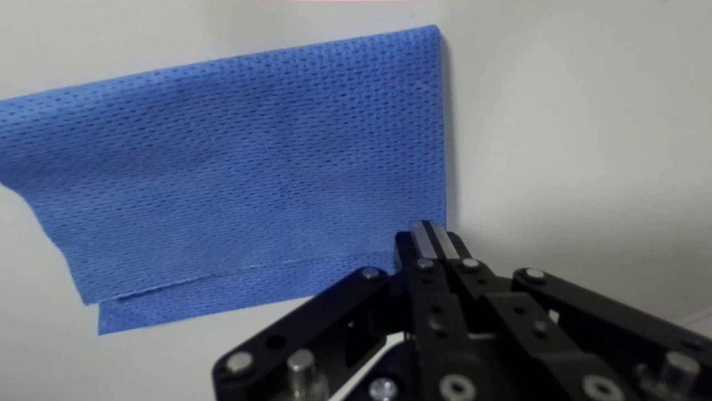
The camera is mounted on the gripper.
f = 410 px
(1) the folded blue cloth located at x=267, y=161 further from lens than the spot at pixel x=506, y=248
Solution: No
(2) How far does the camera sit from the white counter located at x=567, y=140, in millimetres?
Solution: 213 millimetres
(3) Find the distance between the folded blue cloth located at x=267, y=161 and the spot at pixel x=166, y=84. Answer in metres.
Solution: 0.052 metres
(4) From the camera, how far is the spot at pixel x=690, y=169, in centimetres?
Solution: 23.6 centimetres
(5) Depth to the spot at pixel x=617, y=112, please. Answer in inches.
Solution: 8.2 inches
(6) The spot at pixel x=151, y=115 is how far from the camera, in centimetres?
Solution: 16.5 centimetres
